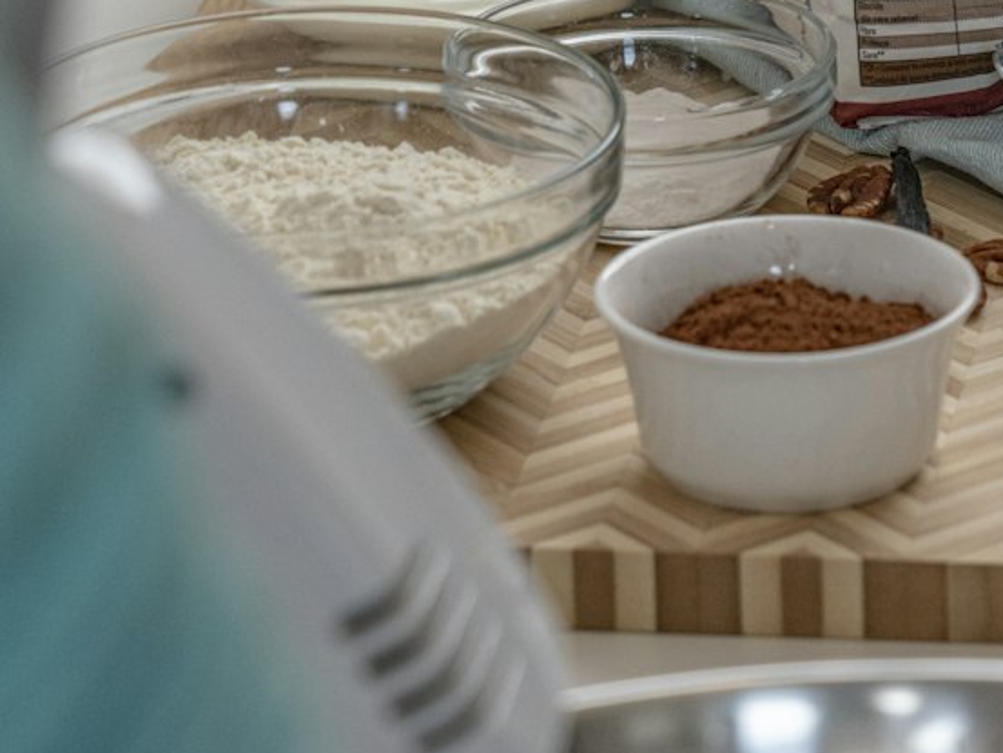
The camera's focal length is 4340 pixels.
Prompt: From this vantage point, how far off is the white ceramic ramekin?
Response: 1091 mm.

Prompt: Find the true width of the white ceramic ramekin.
Response: 83 mm.

